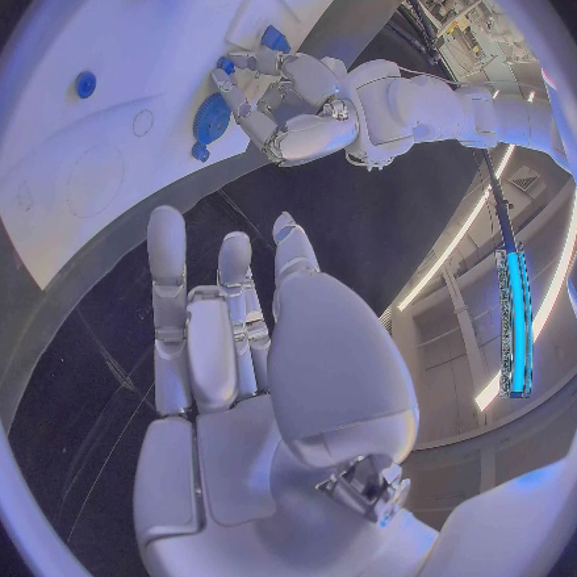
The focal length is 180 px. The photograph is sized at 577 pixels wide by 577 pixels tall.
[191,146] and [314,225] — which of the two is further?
[314,225]

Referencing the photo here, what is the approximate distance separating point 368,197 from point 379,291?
0.549m

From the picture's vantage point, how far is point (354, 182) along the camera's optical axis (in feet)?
2.767

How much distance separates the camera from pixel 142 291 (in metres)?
0.584

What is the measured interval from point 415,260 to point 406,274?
0.324 feet

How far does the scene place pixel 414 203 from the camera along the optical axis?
0.820 m

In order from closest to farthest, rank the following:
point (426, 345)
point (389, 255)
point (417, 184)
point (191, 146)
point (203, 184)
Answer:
1. point (191, 146)
2. point (203, 184)
3. point (417, 184)
4. point (389, 255)
5. point (426, 345)

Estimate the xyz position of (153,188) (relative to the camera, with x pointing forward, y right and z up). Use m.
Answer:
(0.180, -0.178, 0.105)

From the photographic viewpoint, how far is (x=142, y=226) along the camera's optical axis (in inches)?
8.13

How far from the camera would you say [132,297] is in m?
0.547

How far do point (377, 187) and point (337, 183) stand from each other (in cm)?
22.7

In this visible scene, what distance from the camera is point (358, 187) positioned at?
0.857 m

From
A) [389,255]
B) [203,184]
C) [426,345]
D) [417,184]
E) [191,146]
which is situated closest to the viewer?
[191,146]

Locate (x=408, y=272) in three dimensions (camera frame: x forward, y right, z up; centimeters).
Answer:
(105.2, 81.5, 8.5)

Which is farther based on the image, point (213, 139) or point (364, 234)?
point (364, 234)

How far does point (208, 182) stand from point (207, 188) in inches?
0.63

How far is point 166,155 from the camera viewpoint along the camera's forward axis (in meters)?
0.166

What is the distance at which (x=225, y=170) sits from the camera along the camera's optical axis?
1.111 feet

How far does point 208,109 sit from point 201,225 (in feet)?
2.413

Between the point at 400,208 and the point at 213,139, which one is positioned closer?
the point at 213,139

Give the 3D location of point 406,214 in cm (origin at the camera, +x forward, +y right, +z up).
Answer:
(86.8, 68.8, 34.2)

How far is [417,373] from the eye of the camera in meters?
1.921

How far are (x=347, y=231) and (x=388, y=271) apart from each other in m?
0.370
